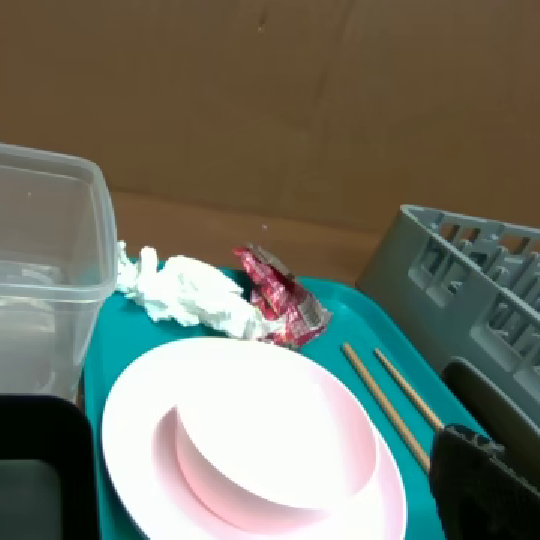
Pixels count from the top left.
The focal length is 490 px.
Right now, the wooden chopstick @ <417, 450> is 31 centimeters from the gripper tips.
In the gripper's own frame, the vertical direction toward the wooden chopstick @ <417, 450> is down.
